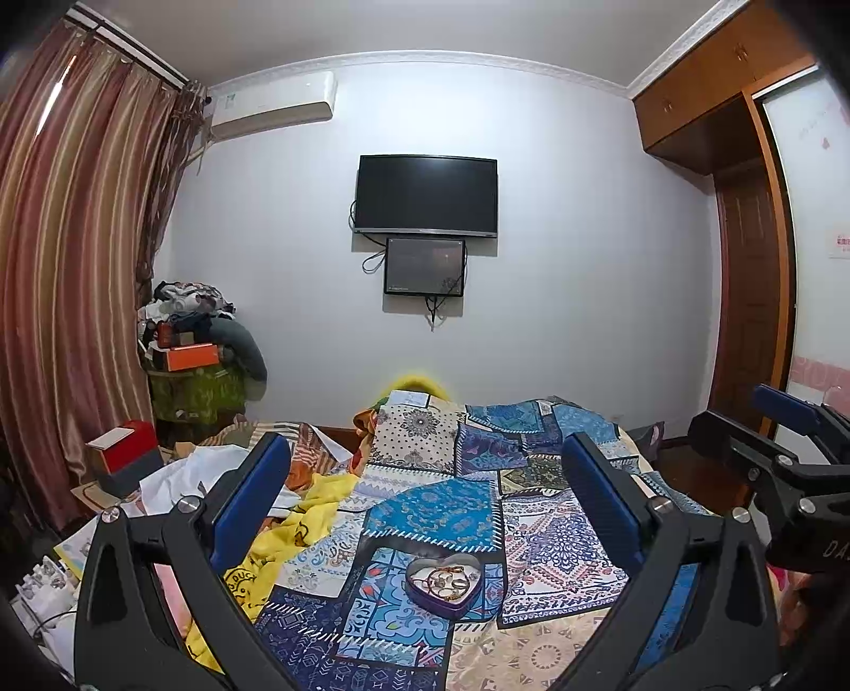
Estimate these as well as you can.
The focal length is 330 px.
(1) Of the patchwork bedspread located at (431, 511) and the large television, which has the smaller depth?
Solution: patchwork bedspread
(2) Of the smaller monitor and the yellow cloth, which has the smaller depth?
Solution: yellow cloth
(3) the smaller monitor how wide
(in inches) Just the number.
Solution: 15.7
